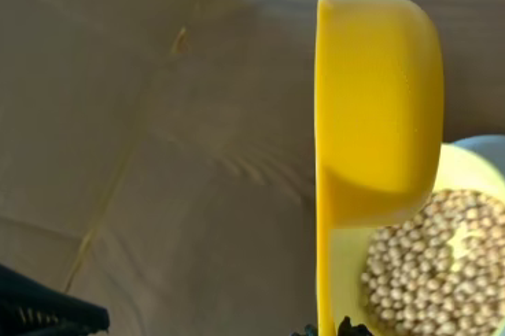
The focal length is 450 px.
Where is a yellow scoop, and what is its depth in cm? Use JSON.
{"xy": [379, 50], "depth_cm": 10.4}
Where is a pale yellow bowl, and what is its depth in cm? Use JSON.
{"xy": [467, 172], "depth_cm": 21.9}
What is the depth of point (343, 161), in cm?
10.3
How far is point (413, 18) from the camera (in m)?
0.109
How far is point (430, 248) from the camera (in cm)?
24.8
